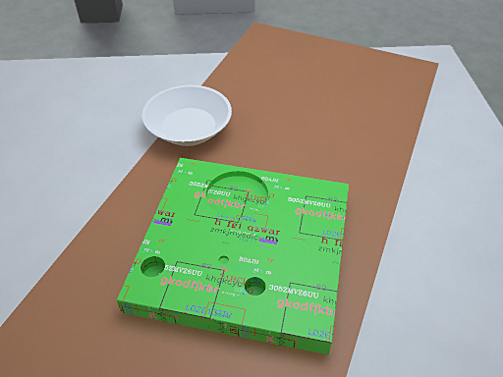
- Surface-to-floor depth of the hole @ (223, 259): 3 mm
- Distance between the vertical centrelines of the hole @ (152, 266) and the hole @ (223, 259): 54 mm
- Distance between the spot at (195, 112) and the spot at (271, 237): 190 mm
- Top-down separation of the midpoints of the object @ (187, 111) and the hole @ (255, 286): 210 mm
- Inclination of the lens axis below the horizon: 48°
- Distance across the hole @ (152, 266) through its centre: 19 mm
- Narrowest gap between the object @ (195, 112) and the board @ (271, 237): 18 mm
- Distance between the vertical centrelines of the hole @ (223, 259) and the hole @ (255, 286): 34 mm
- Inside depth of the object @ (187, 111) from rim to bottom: 18 mm
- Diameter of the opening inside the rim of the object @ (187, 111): 83 mm
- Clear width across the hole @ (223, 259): 8 mm
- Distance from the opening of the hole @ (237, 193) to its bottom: 7 mm
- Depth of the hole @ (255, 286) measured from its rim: 13 mm
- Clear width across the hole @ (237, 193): 54 mm
